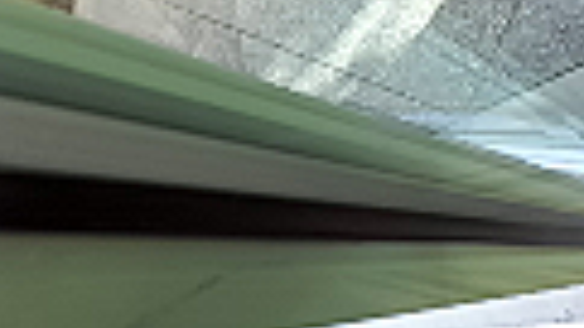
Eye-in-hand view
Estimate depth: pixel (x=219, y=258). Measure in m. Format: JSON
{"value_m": 0.146}
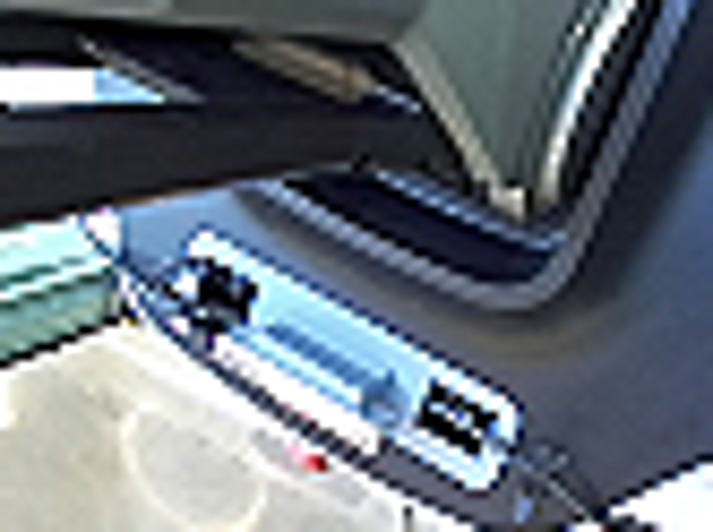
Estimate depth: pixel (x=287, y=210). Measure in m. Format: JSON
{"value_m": 0.431}
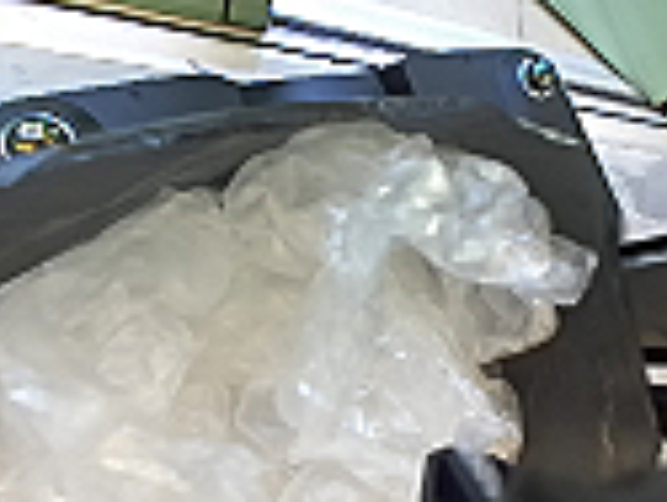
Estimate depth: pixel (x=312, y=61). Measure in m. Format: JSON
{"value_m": 0.812}
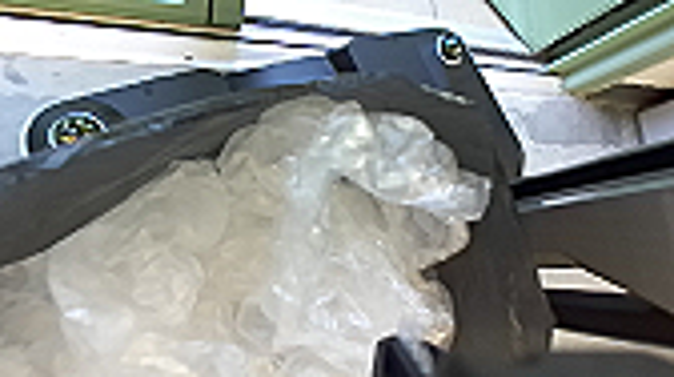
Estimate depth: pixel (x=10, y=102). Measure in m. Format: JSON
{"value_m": 0.589}
